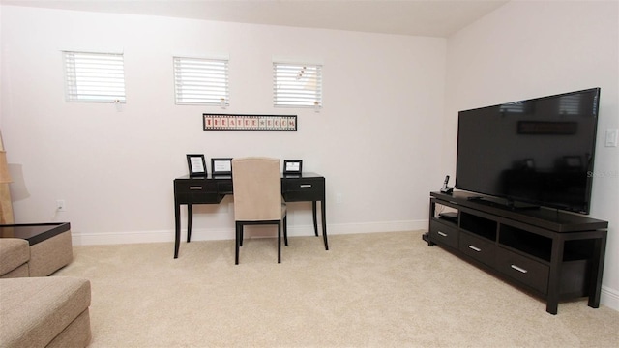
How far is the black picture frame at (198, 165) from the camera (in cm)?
276.8
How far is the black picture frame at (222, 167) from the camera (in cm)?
285.0
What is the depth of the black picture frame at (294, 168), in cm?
295.5
